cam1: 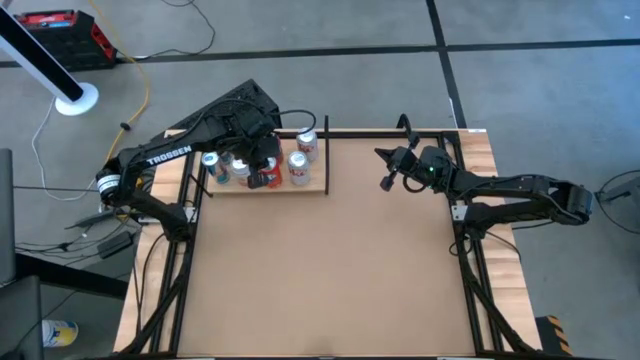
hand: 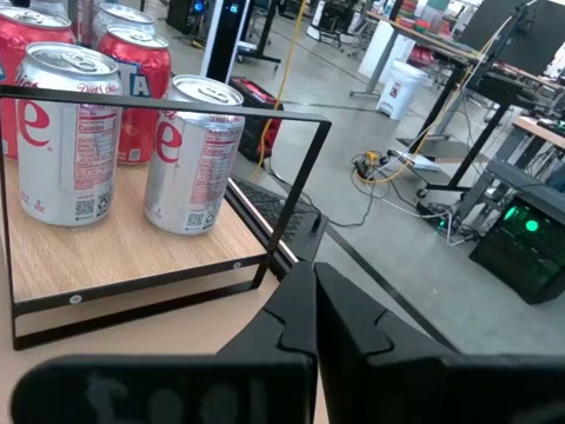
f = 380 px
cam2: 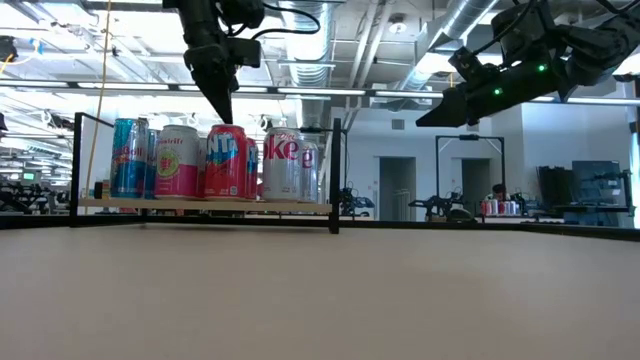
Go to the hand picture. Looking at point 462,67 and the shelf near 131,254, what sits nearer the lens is the shelf near 131,254.
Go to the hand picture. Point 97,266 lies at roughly 0.28m from the camera.
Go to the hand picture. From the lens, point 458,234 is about 2.86m away.
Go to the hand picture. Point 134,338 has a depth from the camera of 0.29m.
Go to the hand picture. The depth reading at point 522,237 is 2.40m.
